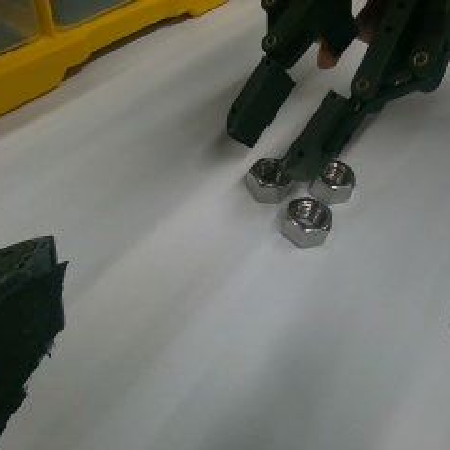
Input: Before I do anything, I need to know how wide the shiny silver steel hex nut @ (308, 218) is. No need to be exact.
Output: 0.02m
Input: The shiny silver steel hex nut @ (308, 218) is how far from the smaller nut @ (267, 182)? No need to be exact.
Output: 0.03m
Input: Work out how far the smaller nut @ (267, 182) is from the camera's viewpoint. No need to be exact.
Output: 0.20m
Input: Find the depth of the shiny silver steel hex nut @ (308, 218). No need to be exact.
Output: 0.19m
